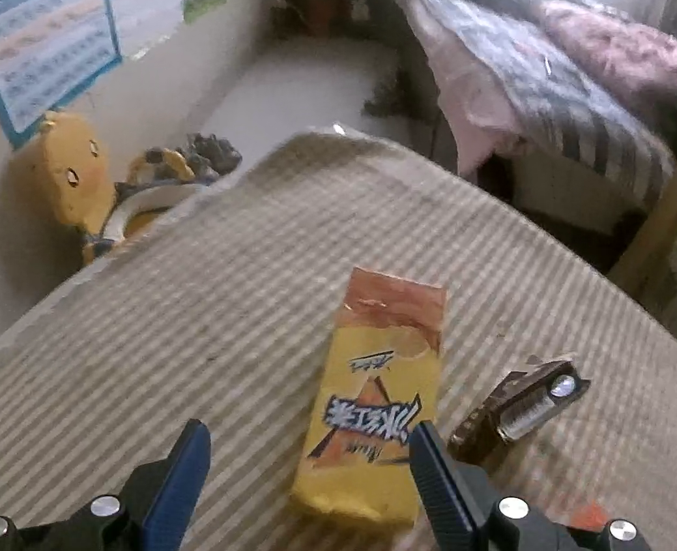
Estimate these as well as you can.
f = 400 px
- distance camera to the spot at (648, 334): 262 mm
- distance camera to the spot at (627, 227): 509 mm
- distance camera to the spot at (489, 445): 194 mm
- distance camera to the spot at (599, 259): 552 mm
- distance camera to the spot at (396, 13): 1937 mm
- distance camera to the spot at (116, 458): 174 mm
